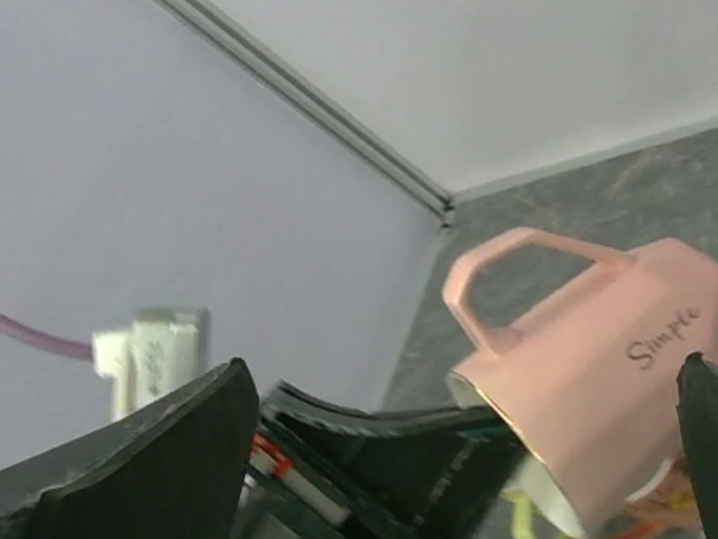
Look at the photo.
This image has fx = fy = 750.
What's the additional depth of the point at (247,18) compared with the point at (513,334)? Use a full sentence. The difference in camera distance, the point at (247,18) minus the point at (513,334), is 644 millimetres.
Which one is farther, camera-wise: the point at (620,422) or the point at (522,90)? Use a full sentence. Between the point at (620,422) and the point at (522,90), the greater distance from the camera belongs to the point at (522,90).
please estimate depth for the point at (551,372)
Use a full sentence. The depth of the point at (551,372) is 260 millimetres.
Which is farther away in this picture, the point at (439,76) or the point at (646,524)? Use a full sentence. Seen from the camera, of the point at (439,76) and the point at (646,524) the further one is the point at (439,76).
